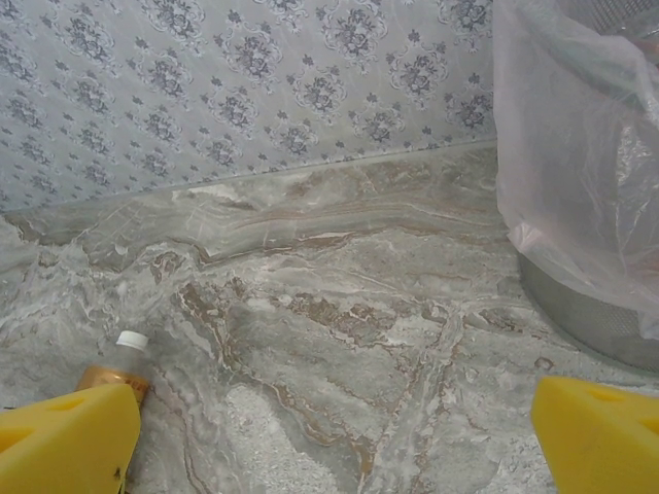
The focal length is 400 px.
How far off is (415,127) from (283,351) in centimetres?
31.7

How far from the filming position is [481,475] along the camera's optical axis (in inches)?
12.65

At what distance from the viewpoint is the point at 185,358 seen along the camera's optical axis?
1.508 ft

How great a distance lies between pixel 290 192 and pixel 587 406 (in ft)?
1.62

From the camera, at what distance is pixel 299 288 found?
1.522 feet

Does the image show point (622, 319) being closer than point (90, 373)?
Yes

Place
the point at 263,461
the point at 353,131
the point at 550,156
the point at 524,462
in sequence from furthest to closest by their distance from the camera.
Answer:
the point at 353,131, the point at 263,461, the point at 524,462, the point at 550,156

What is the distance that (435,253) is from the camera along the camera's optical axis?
0.44m

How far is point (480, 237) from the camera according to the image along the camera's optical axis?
0.43 meters

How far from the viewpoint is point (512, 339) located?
0.37 meters

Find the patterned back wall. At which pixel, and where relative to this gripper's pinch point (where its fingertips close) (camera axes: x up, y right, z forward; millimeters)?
(257,82), offset (229, -87, 379)

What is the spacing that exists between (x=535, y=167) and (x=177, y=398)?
0.42 m

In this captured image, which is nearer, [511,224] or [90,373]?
[511,224]

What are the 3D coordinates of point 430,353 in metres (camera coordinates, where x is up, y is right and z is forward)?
(-0.101, 0.095, 0.383)

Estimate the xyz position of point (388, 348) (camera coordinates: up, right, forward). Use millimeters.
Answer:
(-100, 57, 398)

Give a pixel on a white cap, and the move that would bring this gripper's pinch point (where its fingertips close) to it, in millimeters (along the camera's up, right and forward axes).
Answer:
(133, 339), offset (-78, -245, 399)

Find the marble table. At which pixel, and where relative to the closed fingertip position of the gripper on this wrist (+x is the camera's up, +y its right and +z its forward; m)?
[340,309], offset (-0.031, 0.009, 0.342)

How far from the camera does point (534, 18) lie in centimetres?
16.4

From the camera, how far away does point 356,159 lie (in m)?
0.55

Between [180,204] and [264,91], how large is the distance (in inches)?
8.87
